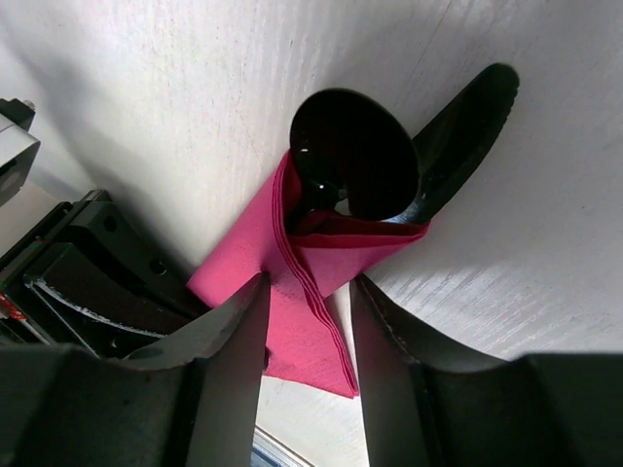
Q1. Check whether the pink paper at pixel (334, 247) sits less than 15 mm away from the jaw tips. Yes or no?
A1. no

